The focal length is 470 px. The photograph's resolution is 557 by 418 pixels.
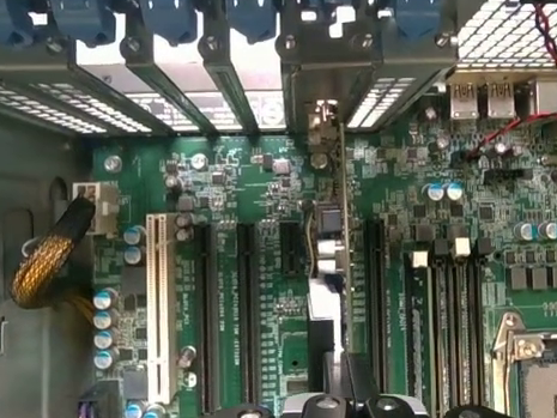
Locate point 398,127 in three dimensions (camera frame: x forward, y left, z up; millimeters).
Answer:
(231, -60, 41)

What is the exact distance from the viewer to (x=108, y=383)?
0.23m

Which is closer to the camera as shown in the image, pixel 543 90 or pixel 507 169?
pixel 543 90

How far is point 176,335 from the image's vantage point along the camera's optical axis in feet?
0.76

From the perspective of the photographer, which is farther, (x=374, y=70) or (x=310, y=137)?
(x=310, y=137)

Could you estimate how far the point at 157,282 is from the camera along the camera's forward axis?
222 mm

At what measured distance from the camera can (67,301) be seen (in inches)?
8.59

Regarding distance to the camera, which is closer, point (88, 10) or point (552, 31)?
point (88, 10)

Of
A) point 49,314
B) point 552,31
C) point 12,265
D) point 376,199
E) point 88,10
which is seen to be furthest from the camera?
point 376,199

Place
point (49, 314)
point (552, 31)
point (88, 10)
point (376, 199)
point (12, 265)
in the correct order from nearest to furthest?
point (88, 10) → point (552, 31) → point (12, 265) → point (49, 314) → point (376, 199)

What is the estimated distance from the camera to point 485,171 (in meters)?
0.23

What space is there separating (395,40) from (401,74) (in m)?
0.01

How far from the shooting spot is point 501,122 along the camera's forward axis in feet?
0.74

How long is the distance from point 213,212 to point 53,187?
0.07 meters

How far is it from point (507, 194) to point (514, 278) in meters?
0.04

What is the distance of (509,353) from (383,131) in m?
0.12

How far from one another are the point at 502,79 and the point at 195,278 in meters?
0.17

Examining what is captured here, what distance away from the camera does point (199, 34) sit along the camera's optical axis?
0.402 feet

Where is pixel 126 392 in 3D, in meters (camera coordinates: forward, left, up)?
(0.228, 0.071, -0.086)

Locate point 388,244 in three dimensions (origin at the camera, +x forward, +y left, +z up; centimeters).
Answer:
(23.0, -5.4, -1.8)

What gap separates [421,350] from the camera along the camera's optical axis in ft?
0.75

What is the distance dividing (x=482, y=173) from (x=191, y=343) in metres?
0.17

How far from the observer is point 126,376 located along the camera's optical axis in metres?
0.23
